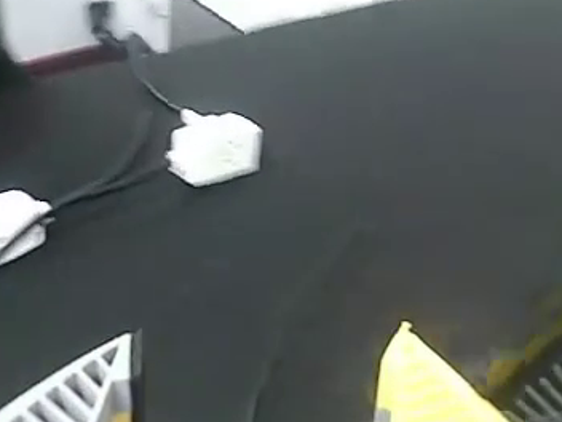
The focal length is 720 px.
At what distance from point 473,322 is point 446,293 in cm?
2.0

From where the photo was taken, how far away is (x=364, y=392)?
0.317m

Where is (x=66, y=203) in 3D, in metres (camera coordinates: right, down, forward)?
(-0.118, -0.004, 0.391)

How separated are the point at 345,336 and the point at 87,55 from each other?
1318 millimetres

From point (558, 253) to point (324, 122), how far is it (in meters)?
0.154

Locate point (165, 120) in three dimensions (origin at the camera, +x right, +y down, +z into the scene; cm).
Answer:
(-7.3, -5.7, 45.7)

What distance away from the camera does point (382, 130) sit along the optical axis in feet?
1.523

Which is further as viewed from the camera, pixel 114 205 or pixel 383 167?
pixel 383 167

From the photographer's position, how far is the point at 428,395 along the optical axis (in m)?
0.114

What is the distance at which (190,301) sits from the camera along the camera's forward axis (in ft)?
1.136

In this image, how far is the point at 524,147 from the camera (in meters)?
0.460

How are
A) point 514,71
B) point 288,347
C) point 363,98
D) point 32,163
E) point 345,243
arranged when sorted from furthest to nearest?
1. point 514,71
2. point 363,98
3. point 32,163
4. point 345,243
5. point 288,347

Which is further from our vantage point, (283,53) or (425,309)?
(283,53)

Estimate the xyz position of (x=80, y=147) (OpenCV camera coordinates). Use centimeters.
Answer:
(-12.1, -3.9, 43.1)

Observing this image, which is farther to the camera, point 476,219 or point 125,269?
point 476,219

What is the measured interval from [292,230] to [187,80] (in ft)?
0.525

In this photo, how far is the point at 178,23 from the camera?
138.7 centimetres

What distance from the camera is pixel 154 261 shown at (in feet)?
1.194

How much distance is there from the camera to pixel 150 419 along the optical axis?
0.296 meters

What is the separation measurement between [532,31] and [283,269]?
1.036 ft

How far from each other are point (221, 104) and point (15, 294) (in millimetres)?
197

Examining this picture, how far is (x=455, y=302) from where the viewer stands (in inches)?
14.18

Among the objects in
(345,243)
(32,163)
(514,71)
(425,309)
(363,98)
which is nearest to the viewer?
(425,309)
